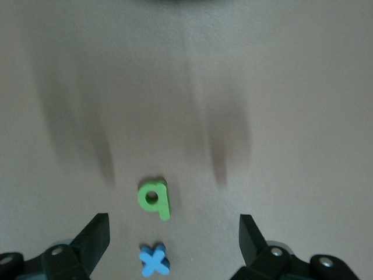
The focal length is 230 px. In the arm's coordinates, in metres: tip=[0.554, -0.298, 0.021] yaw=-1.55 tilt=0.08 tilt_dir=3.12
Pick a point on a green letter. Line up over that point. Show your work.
Green letter: at (155, 200)
Spot straight below the gripper: (176, 210)
Offset right in the image ≈ -0.017 m
Offset up in the image ≈ 0.010 m
Image right, in the arm's axes = (cos(yaw), sin(yaw)) = (cos(-1.55), sin(-1.55)) = (0.021, -1.000)
Image up, in the arm's axes = (-sin(yaw), cos(yaw)) = (1.000, 0.021)
Move = offset right × image right + offset up × image up = -0.017 × (0.021, -1.000) + 0.010 × (1.000, 0.021) = (0.010, 0.017) m
New position = tip + move = (0.554, -0.298) + (0.010, 0.017) = (0.564, -0.281) m
Distance to move = √(0.010² + 0.017²) = 0.01972 m
Lined up before moving (within 0.02 m)? 0.01972 < 0.02, so yes
